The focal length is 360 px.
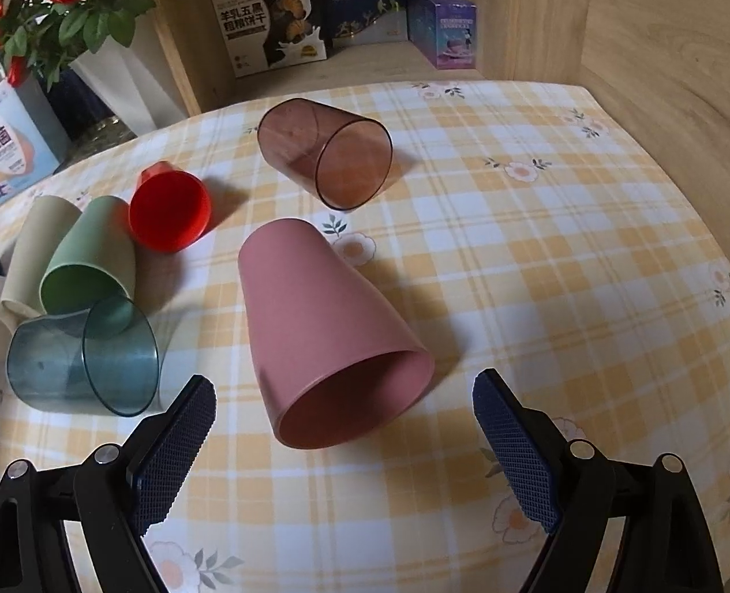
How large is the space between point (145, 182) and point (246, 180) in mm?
103

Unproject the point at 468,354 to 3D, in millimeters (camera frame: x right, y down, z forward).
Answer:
(57, 32, 190)

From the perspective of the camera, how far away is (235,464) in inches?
6.42

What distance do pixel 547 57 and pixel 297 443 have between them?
1.732 ft

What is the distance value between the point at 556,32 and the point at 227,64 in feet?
1.71

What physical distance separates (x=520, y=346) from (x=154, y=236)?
26.9 centimetres

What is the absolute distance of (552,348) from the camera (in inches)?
7.34

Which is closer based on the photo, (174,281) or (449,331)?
(449,331)

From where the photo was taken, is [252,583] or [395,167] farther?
[395,167]

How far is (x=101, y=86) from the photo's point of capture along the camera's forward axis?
0.32m

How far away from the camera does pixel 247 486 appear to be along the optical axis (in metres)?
0.16

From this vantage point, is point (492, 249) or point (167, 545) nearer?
point (167, 545)

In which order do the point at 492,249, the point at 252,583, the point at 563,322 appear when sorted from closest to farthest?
1. the point at 252,583
2. the point at 563,322
3. the point at 492,249

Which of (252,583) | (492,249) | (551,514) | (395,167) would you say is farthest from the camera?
(395,167)

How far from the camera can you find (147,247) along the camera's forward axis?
23.7cm

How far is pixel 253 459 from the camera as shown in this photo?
0.17m

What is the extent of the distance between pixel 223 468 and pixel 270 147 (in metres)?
0.23

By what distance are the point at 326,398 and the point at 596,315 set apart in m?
0.17

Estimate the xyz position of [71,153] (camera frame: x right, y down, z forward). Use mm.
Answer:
(-581, -285, 489)

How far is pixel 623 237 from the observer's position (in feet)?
0.75

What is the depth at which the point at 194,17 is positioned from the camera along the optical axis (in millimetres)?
342

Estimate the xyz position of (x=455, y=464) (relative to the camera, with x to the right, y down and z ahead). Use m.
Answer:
(0.045, 0.082, 0.158)

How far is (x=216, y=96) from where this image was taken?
434 mm
